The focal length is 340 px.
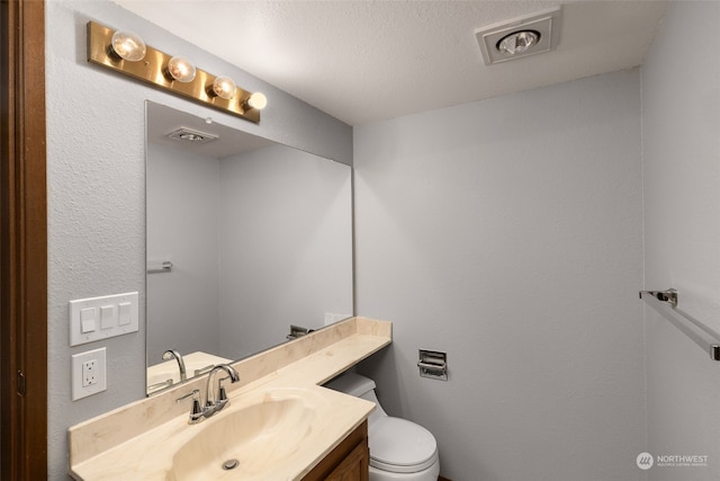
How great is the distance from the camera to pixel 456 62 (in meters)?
1.51

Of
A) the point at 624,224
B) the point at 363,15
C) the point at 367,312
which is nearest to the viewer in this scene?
the point at 363,15

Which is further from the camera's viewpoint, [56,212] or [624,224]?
[624,224]

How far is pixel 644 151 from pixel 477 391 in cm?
144

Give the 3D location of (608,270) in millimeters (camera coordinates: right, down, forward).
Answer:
(1182, 145, 1608)

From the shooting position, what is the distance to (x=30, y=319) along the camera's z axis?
2.94ft

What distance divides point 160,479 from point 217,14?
1.46 metres

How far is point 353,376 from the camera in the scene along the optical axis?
85.0 inches

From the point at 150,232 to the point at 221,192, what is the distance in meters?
0.39

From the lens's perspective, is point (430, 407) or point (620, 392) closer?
point (620, 392)

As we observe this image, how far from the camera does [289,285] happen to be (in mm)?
1883

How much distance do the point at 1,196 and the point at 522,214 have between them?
6.64 ft

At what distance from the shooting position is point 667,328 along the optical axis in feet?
4.04

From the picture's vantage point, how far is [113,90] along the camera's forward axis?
109 centimetres

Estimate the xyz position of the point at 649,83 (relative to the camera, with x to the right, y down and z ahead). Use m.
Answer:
(1.22, -0.66, 1.42)

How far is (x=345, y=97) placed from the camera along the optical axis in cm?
185

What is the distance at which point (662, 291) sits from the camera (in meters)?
1.27

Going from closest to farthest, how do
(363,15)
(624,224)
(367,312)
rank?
1. (363,15)
2. (624,224)
3. (367,312)

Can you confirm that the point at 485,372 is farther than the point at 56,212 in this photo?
Yes

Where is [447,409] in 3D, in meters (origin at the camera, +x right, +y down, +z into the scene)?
(0.51, 0.99, 1.98)

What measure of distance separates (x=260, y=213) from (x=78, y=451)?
1.10 m

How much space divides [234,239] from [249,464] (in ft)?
2.97

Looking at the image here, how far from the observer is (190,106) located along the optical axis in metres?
1.33
